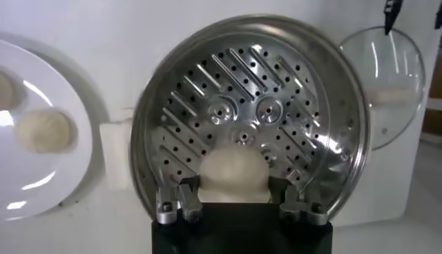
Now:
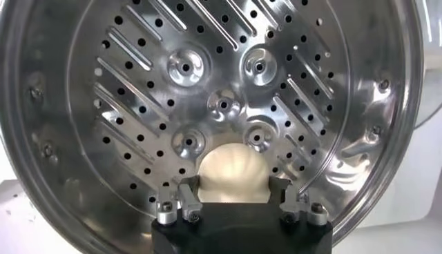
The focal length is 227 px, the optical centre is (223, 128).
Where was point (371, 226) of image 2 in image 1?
[357, 224]
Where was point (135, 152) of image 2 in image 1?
[185, 171]
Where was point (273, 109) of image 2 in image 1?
[277, 138]
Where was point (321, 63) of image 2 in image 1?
[310, 107]
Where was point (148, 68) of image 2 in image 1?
[196, 115]
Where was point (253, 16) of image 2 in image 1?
[264, 78]
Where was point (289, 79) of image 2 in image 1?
[288, 118]
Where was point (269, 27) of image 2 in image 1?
[275, 85]
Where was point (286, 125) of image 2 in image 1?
[286, 148]
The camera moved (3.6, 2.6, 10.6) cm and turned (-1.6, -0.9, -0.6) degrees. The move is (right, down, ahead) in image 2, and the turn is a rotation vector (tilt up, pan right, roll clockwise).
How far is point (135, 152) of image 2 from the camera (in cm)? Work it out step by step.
In image 1: (185, 171)
Lens distortion: small
Corrected for the turn = (185, 171) rotated by (1.6, 0.9, 0.6) degrees = (188, 164)
Parallax in x = 188 - 135 = 53 px
Pixels from centre = 188 - 223 = -35 px
Depth = (focal length × move right - pixels from centre × move ahead) / parallax = (227 × 3.6 - (-35) × 10.6) / 53 = (817.2 - (-371)) / 53 = 1188.2 / 53 = 22.4 cm
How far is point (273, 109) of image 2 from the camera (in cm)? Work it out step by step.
In image 1: (277, 138)
Lens distortion: small
Corrected for the turn = (277, 138) rotated by (1.6, 0.9, 0.6) degrees = (281, 132)
Parallax in y = 132 - 109 = 23 px
Pixels from centre = 132 - 128 = 4 px
Depth = (focal length × move down - pixels from centre × move ahead) / parallax = (227 × 2.6 - 4 × 10.6) / 23 = (590.2 - 42.4) / 23 = 547.8 / 23 = 23.8 cm
